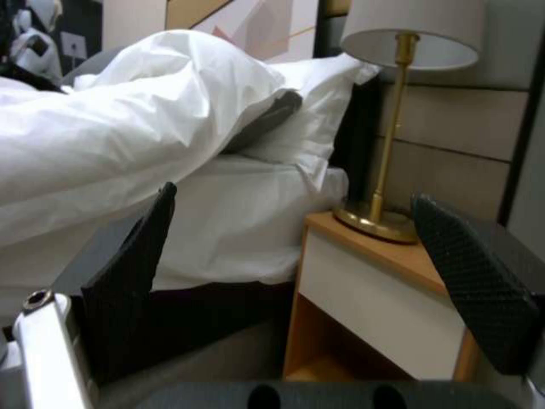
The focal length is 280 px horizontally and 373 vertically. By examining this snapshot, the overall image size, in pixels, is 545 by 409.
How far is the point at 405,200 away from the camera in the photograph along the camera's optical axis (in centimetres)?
86.3

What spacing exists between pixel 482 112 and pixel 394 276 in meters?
0.42

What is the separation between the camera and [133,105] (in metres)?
0.45

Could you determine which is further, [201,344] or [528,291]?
[201,344]

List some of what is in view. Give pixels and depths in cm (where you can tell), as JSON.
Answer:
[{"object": "nightstand", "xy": [386, 306], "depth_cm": 59.8}, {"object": "bed", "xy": [142, 142], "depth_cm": 43.8}, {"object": "brass lamp", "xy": [389, 138]}]

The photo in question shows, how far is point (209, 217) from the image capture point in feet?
1.90

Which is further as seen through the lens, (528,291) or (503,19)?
(503,19)

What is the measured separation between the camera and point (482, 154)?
0.71m

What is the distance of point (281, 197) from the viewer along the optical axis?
711mm

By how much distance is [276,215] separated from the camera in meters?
0.70

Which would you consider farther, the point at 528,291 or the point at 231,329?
the point at 231,329

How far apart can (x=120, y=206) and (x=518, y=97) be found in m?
0.87

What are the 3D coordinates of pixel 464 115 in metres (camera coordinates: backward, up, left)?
(-0.742, 0.176, -0.511)

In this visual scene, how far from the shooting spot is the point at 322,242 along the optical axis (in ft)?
2.35

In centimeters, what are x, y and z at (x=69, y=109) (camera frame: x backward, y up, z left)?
(-38.4, 9.7, 28.4)

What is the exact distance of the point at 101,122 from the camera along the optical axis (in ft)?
1.31

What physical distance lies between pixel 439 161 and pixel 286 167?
0.44 m

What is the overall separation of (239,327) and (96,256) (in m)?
0.69
